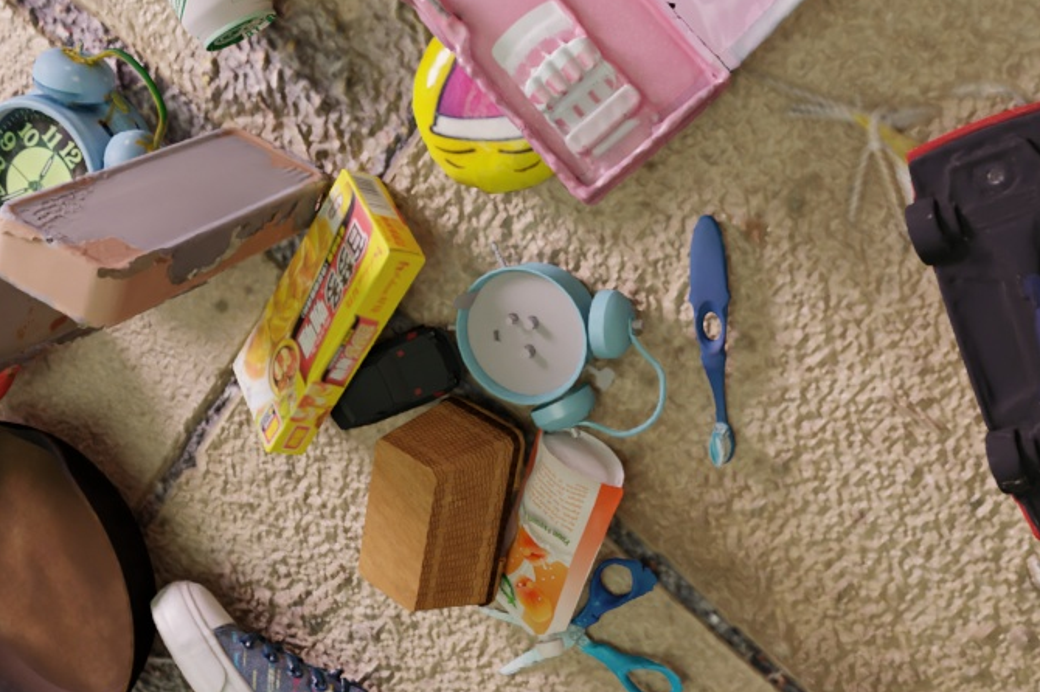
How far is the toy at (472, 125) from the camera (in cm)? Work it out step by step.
Endpoints: (430, 39), (551, 177)
True size ~ 9.3 cm
Size in the image = sqrt((551 - 430)**2 + (177 - 39)**2) = 184 px
Focal length ~ 1420 px
Depth = focal length * true size / size in the image = 1420 * 9.3 / 184 = 71.8 cm
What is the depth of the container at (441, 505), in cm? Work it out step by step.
Endpoints: (445, 399), (444, 608)
True size ~ 11.6 cm
Size in the image = sqrt((445 - 444)**2 + (608 - 399)**2) = 209 px
Depth = focal length * true size / size in the image = 1420 * 11.6 / 209 = 78.8 cm
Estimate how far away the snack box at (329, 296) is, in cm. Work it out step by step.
Endpoints: (392, 197), (259, 439)
True size ~ 15.5 cm
Size in the image = sqrt((392 - 259)**2 + (439 - 197)**2) = 276 px
Depth = focal length * true size / size in the image = 1420 * 15.5 / 276 = 79.7 cm
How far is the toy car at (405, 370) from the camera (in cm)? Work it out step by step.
Endpoints: (331, 412), (460, 360)
True size ~ 7.9 cm
Size in the image = sqrt((460 - 331)**2 + (412 - 360)**2) = 139 px
Depth = focal length * true size / size in the image = 1420 * 7.9 / 139 = 80.7 cm
